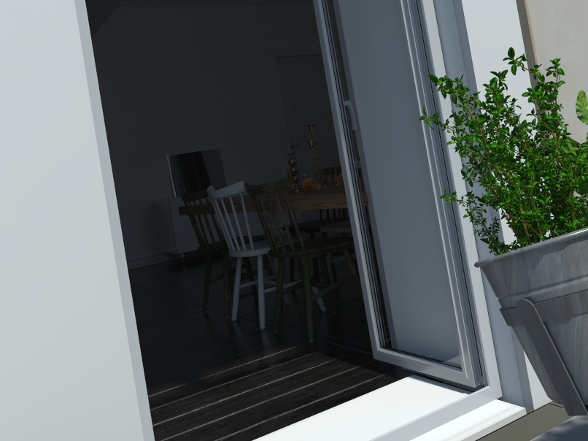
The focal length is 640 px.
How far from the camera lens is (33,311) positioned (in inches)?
53.4

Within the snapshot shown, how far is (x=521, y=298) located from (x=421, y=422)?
4.86 ft

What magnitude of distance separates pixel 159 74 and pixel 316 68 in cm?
234

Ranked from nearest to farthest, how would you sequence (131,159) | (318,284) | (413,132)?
1. (318,284)
2. (131,159)
3. (413,132)

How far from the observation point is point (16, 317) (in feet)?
4.40

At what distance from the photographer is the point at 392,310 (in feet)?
48.8

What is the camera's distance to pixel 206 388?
9.38 ft

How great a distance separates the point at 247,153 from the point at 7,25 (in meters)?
6.95

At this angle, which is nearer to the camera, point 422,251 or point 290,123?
point 290,123

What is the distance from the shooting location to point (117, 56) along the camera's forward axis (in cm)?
741

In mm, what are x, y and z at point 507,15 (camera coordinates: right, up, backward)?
(717, 684, -2093)

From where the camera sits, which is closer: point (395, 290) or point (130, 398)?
point (130, 398)

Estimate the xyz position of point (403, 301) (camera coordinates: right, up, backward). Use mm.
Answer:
(2534, -1853, -15155)

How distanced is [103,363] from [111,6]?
5298 millimetres

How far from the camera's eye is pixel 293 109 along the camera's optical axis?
28.5ft

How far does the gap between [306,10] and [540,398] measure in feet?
24.6

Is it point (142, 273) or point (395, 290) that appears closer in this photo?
point (142, 273)

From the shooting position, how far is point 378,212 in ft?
50.3

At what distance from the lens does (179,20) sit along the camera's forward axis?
779 centimetres

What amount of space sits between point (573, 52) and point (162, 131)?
242 inches

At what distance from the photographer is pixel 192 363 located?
327cm

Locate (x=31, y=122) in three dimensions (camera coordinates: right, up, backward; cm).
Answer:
(-56, 21, -135)

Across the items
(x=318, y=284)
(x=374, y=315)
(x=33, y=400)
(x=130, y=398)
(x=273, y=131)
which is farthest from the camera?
(x=273, y=131)
